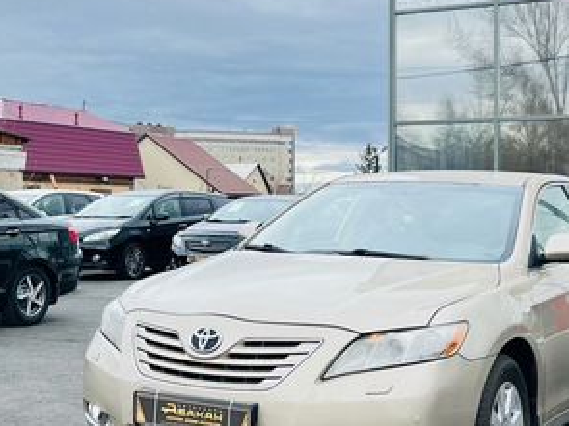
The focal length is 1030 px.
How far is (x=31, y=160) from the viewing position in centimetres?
4921

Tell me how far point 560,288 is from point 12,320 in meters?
6.98

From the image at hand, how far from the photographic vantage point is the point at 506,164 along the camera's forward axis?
1533cm

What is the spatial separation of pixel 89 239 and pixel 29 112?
142 ft

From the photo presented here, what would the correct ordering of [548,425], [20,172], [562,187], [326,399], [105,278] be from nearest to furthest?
[326,399], [548,425], [562,187], [105,278], [20,172]

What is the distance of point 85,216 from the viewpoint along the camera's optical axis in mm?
18190

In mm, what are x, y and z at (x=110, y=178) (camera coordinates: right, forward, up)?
(-9206, 55278, 1874)

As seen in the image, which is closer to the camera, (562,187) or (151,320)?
(151,320)

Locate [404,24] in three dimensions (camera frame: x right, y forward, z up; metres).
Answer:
(1.89, 16.15, 2.99)

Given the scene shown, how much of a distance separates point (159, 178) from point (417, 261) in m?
63.9

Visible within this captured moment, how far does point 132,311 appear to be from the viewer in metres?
4.73

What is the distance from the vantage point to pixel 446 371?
13.7 ft

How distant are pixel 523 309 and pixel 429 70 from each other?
11.6 m

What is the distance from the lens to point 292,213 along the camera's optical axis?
605cm

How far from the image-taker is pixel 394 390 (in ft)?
13.4

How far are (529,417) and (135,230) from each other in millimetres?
13618

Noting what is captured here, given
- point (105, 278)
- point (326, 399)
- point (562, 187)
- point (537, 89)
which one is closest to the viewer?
point (326, 399)

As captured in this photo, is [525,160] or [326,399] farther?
[525,160]

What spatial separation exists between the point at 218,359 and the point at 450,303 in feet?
3.27

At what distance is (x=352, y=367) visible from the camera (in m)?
4.14

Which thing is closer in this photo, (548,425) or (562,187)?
(548,425)

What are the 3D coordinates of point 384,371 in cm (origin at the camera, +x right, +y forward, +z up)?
(40, 413, -62)

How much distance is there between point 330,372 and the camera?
4127 mm
